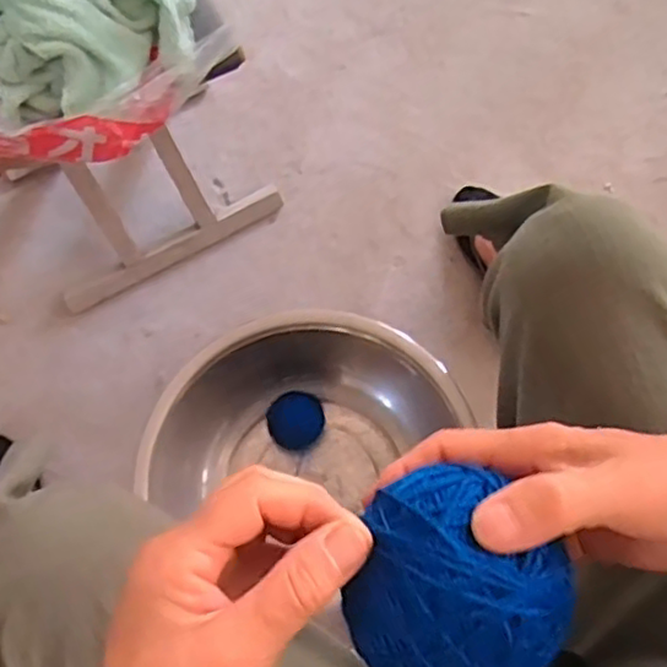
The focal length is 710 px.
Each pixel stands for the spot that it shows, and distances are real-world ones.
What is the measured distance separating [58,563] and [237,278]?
582mm

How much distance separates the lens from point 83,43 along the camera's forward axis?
55.0 cm

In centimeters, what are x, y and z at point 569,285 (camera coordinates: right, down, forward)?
(12.7, -2.6, 38.0)

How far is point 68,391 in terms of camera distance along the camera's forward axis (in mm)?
841

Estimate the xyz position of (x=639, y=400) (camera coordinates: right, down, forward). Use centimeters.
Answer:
(15.7, 3.4, 36.3)

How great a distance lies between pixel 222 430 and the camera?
776 millimetres

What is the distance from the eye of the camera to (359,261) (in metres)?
0.90

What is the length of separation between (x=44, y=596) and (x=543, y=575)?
0.23 meters

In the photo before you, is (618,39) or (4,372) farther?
(618,39)

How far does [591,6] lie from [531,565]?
111.9 centimetres

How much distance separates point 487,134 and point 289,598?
87.9 centimetres

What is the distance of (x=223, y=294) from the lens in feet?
2.91

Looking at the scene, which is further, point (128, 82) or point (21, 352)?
point (21, 352)

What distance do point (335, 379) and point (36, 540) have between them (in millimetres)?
504

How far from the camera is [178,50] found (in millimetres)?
577

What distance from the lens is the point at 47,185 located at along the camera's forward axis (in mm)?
940

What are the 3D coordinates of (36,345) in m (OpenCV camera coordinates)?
(-0.365, 0.014, 0.866)

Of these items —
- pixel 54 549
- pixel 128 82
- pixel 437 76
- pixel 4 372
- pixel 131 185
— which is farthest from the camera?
pixel 437 76

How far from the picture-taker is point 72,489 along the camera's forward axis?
15.15 inches

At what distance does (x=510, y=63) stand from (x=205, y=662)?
1.03 m

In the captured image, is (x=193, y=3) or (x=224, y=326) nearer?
(x=193, y=3)

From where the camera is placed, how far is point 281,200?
92.4 centimetres

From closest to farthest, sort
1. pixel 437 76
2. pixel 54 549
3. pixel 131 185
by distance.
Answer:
pixel 54 549
pixel 131 185
pixel 437 76
